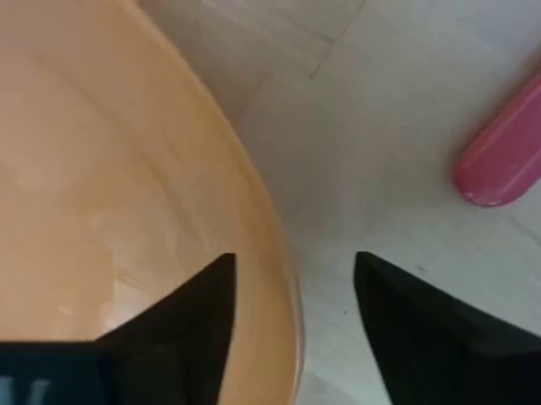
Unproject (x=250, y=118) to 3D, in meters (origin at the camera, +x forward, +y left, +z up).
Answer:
(0.108, 0.006, 0.025)

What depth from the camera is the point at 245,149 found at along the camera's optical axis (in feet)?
0.370

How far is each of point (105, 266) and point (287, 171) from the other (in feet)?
0.272

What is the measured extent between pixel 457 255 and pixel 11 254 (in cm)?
16.6

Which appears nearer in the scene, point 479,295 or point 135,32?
point 135,32

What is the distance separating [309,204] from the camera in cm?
11.8

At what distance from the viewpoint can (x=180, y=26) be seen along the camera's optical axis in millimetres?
99

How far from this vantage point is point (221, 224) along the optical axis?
12.6cm

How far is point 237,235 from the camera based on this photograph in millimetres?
127

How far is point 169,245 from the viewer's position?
13.4 centimetres

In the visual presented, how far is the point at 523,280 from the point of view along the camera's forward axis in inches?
4.56

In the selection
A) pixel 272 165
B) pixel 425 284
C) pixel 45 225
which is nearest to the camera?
pixel 425 284

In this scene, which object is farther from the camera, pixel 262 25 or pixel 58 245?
pixel 58 245

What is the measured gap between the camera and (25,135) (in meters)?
0.122

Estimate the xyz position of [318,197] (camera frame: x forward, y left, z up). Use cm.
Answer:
(11.6, -1.5, 0.2)

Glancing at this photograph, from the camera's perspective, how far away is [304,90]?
101 millimetres

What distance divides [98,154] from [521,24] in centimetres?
12.4

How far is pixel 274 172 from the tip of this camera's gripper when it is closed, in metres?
0.030

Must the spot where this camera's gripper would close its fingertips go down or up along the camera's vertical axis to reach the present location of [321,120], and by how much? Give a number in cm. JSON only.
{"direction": "up", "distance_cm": 4.3}

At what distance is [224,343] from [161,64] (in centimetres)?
7.9

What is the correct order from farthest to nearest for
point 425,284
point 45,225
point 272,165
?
point 45,225 > point 272,165 > point 425,284

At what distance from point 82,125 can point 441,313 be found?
11.5 centimetres

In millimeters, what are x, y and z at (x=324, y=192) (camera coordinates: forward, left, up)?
(115, -17, 3)

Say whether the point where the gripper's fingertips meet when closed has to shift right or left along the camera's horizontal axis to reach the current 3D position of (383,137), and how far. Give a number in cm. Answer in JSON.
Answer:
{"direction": "right", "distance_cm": 2.5}

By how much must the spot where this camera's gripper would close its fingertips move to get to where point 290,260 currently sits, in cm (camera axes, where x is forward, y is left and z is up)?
(2.0, 0.0, -0.1)

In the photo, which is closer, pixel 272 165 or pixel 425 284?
pixel 425 284

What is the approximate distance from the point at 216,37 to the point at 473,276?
0.107 meters
